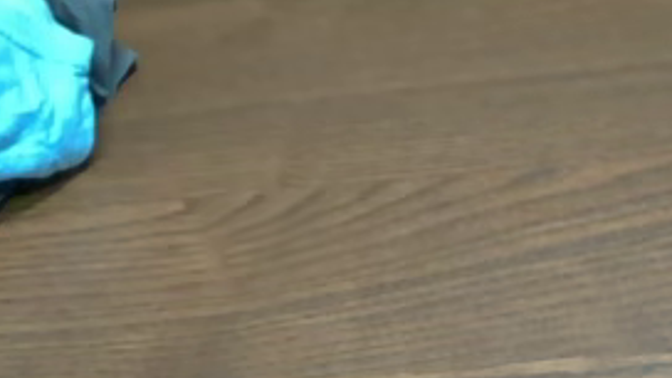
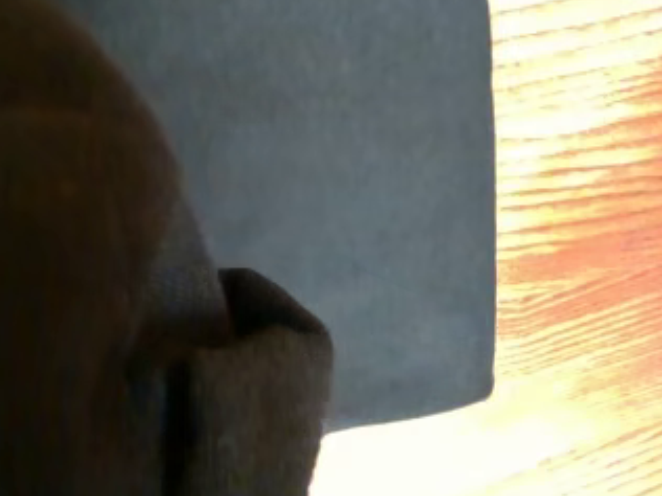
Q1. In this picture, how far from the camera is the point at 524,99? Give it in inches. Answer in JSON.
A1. {"result_in": 9.9}

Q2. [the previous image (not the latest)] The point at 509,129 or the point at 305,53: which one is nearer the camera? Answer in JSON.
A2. {"result": "point at 509,129"}

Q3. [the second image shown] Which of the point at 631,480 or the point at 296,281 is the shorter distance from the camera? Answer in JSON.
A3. {"result": "point at 296,281"}

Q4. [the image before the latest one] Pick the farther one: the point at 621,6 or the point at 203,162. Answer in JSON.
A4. {"result": "point at 621,6"}

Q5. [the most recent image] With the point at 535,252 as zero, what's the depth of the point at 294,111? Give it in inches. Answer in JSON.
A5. {"result_in": -2.6}

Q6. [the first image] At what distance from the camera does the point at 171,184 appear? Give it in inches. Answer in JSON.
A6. {"result_in": 16.6}

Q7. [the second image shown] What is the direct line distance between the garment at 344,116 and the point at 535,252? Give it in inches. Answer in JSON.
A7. {"result_in": 4.1}

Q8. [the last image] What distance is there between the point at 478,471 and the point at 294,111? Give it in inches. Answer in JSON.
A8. {"result_in": 7.6}

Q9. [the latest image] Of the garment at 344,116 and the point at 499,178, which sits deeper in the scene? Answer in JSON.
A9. {"result": "point at 499,178"}

